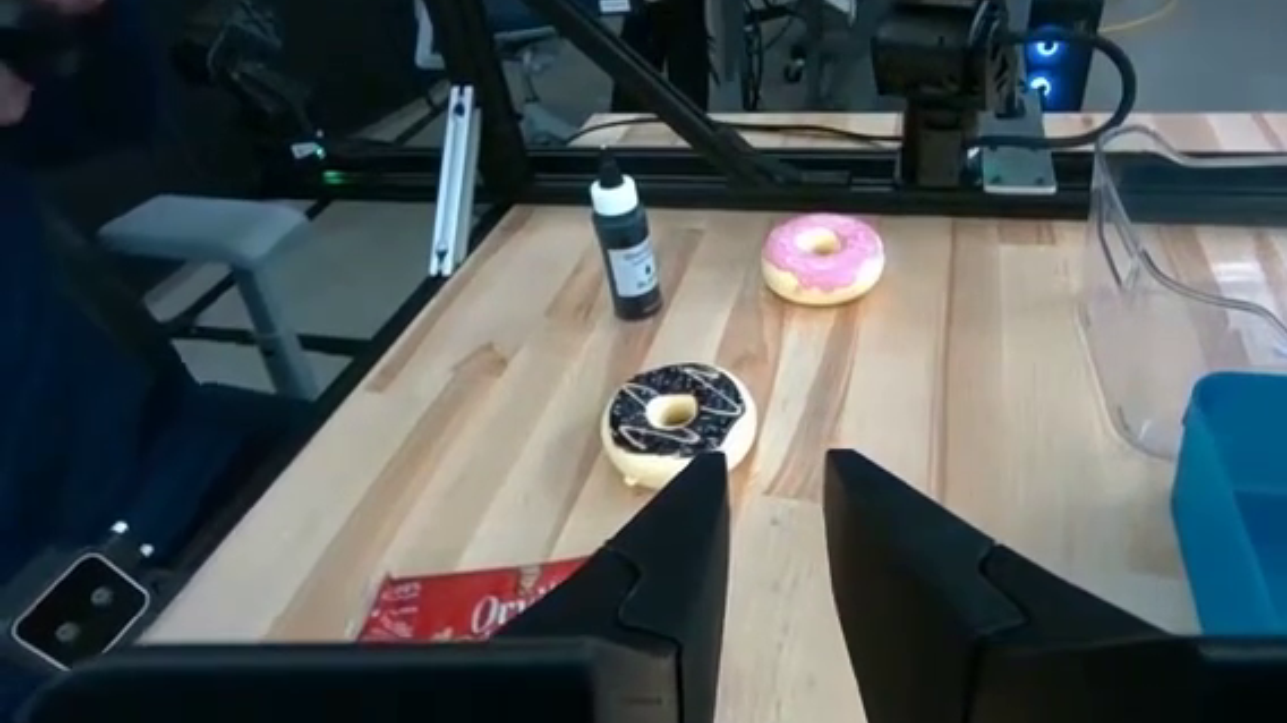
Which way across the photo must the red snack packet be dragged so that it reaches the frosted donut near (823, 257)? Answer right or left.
right
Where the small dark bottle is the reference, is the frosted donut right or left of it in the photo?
right
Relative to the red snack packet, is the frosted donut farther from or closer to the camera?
farther
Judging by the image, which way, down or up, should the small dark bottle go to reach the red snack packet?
down
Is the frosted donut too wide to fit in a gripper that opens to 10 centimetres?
No.
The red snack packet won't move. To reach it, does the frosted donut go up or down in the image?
down
